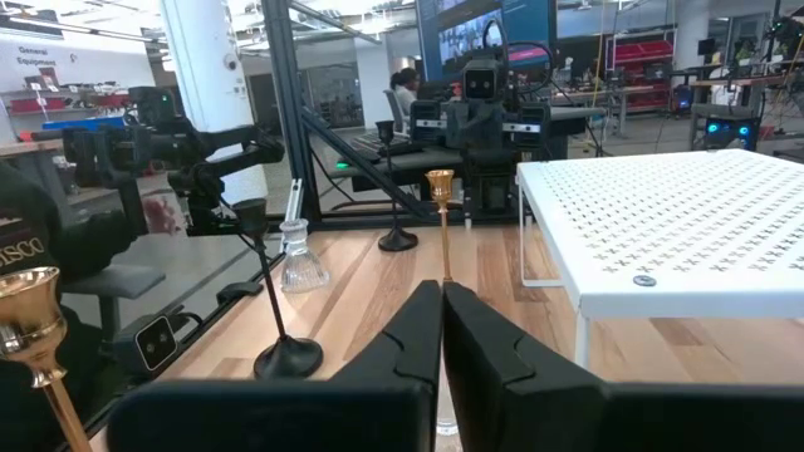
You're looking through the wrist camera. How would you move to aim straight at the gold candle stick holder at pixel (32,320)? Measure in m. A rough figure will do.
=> Shift 0.17 metres left and 0.04 metres down.
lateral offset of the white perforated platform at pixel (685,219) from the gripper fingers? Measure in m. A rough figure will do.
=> 0.17 metres right, approximately.
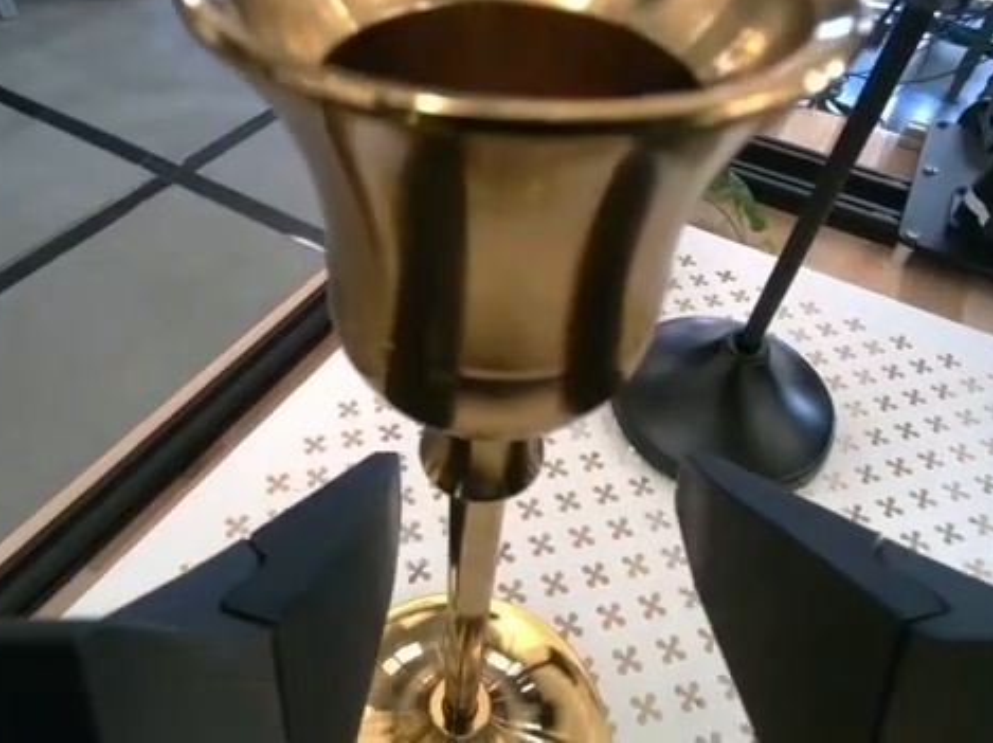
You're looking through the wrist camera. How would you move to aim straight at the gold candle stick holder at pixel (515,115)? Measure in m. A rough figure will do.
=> Shift 0.01 metres left and 0.06 metres up.
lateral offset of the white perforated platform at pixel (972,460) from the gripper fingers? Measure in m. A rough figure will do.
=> 0.14 metres right, approximately.
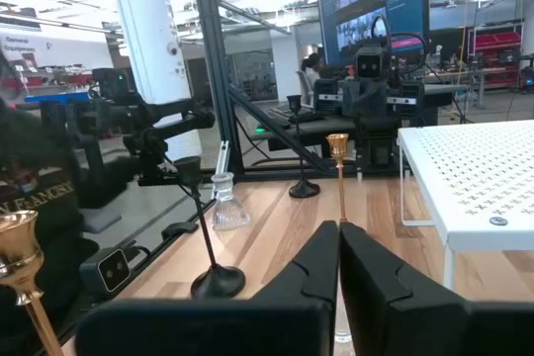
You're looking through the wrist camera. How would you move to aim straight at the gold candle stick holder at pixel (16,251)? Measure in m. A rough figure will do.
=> Shift 0.17 metres left and 0.04 metres down.
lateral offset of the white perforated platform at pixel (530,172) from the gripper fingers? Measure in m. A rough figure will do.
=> 0.17 metres right, approximately.
